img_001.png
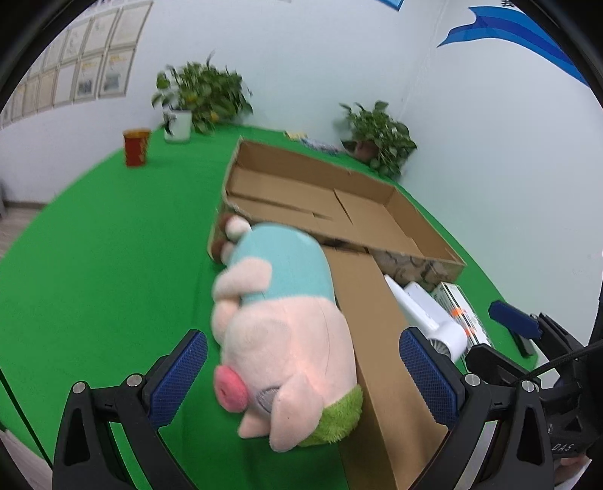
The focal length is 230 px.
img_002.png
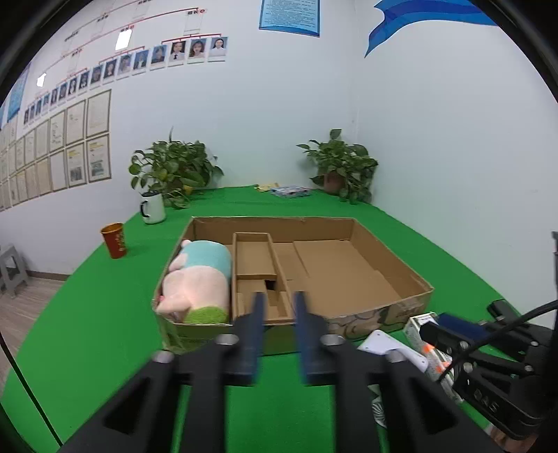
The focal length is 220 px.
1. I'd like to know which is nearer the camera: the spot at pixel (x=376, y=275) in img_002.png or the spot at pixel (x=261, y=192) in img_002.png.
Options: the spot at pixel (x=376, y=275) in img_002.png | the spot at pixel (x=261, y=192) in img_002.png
the spot at pixel (x=376, y=275) in img_002.png
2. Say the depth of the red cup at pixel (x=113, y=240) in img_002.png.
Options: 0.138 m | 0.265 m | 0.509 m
0.509 m
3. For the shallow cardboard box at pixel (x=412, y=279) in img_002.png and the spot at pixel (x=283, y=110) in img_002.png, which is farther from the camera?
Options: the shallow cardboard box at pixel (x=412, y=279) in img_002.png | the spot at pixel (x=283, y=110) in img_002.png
the spot at pixel (x=283, y=110) in img_002.png
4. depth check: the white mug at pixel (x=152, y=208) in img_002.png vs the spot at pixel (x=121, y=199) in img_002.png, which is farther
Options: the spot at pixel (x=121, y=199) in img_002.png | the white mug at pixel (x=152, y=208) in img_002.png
the spot at pixel (x=121, y=199) in img_002.png
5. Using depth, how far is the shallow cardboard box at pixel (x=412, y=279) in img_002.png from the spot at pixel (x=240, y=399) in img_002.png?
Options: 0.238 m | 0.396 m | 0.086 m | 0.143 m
0.396 m
